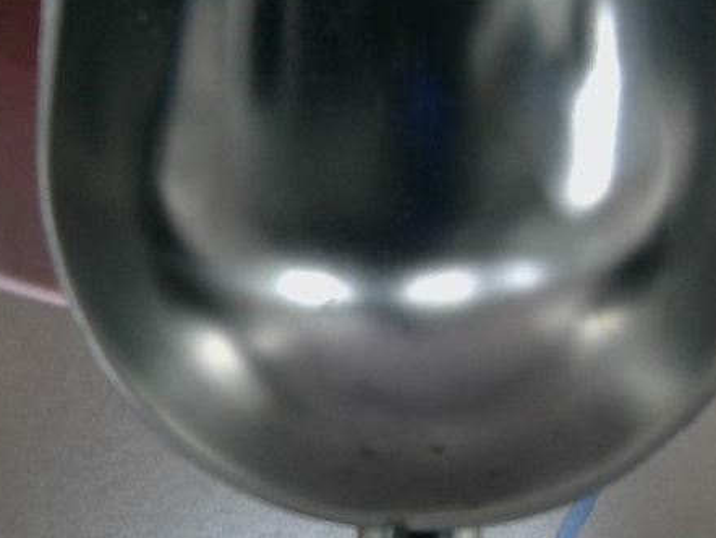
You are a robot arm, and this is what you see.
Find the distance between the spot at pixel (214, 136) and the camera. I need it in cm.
10.5 centimetres.
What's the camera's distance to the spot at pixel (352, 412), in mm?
106 millimetres.
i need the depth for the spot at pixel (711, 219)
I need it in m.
0.104 metres.
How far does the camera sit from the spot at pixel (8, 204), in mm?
109 millimetres.
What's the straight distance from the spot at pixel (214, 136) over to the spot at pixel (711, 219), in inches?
2.7 inches.
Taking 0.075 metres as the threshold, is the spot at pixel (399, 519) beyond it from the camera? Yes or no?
Yes.
